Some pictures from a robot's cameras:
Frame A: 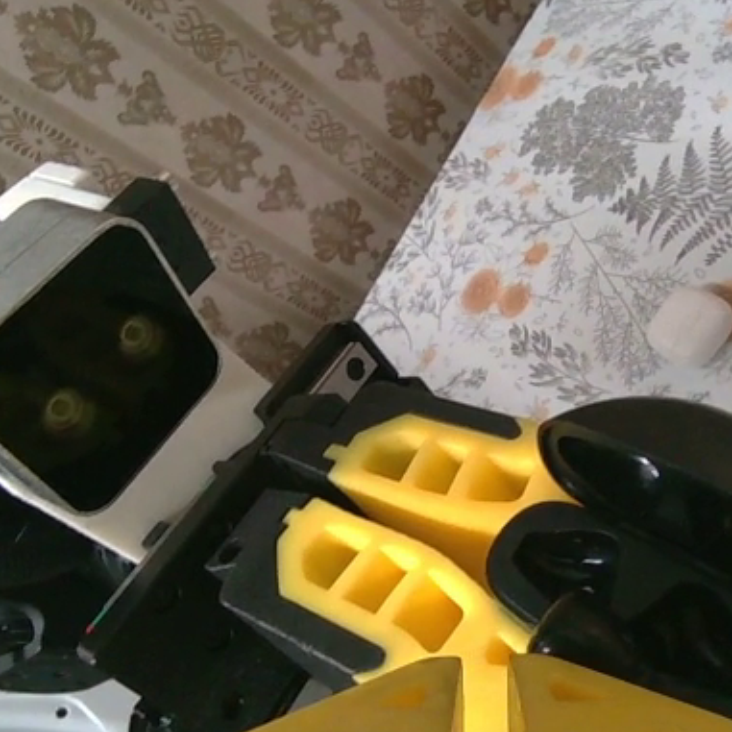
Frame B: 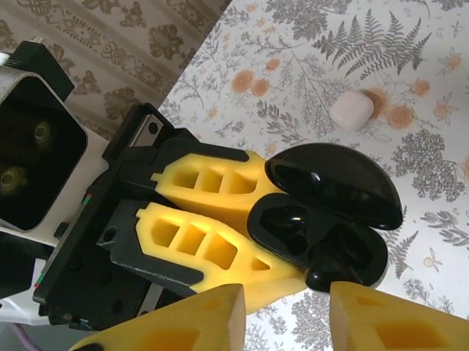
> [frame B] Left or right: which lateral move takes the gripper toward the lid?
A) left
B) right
B
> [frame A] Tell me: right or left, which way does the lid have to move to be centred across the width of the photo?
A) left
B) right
A
